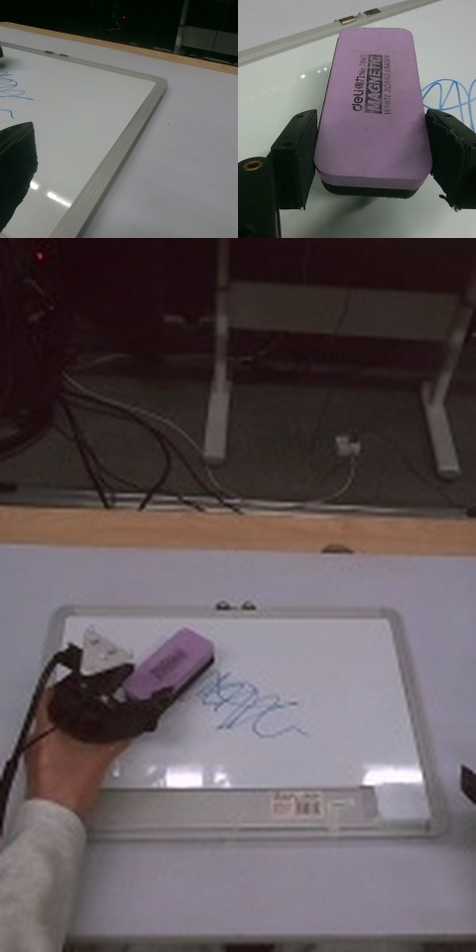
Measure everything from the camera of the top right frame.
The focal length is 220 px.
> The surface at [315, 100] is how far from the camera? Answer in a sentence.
As far as I can tell, the surface at [315, 100] is 173 mm from the camera.
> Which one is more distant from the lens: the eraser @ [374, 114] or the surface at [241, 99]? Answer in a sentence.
For the eraser @ [374, 114] versus the surface at [241, 99], the deeper object is the surface at [241, 99].
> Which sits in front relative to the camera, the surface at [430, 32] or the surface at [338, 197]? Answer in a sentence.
Of the surface at [338, 197] and the surface at [430, 32], the one nearer the lens is the surface at [338, 197].
